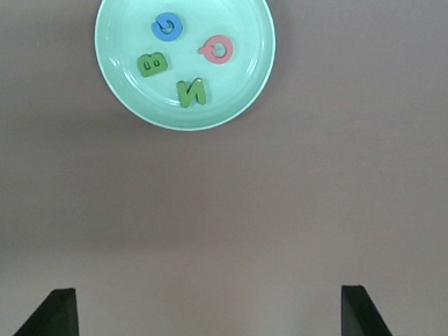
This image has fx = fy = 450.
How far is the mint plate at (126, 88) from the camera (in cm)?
49.0
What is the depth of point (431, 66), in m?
0.525
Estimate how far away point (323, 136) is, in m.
0.553
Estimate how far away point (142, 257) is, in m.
0.608
